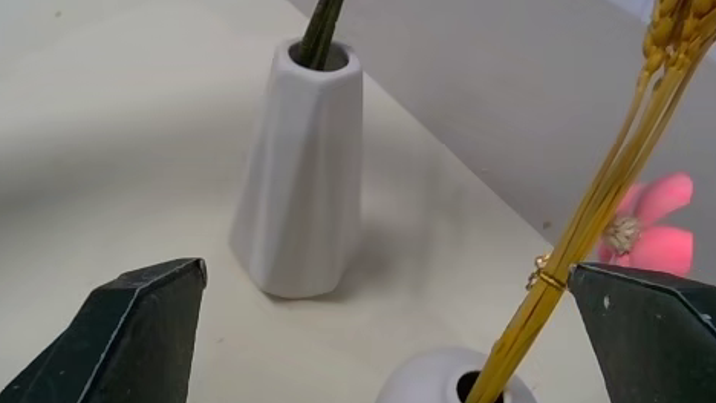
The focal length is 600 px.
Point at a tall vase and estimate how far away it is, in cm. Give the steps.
Position in the image: (297, 218)
Edges: (280, 297), (341, 45)
Size in pixels = √((341 - 280)² + (297 - 45)²) = 259 px
Actual size ≈ 14.4 cm
Depth = focal length · actual size / size in pixels = 600 · 14.4 / 259 = 33.4 cm
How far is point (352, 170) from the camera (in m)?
0.317
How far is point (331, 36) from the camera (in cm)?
28.0
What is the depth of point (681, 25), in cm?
16.6
